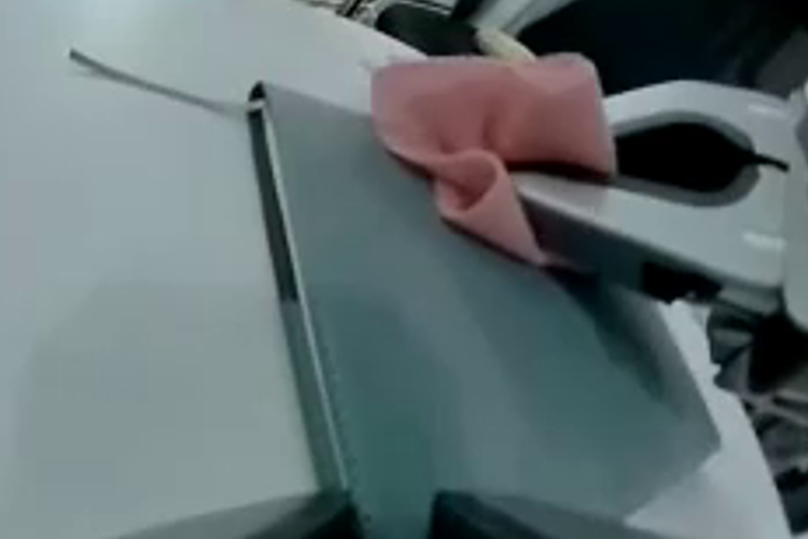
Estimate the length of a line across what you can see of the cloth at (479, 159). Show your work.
Actual span ~ 7.6 cm
Edge pixels: (400, 159), (613, 159)
Span in the image = 613 - 400 = 213 px
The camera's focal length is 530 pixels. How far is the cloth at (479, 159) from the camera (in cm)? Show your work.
Depth = focal length * actual span / span in the image = 530 * 7.6 / 213 = 18.9 cm
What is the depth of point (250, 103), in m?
0.16
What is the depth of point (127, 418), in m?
0.10
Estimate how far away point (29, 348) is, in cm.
9.2
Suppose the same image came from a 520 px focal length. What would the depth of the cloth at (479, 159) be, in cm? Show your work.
Depth = focal length * actual span / span in the image = 520 * 7.6 / 213 = 18.6 cm
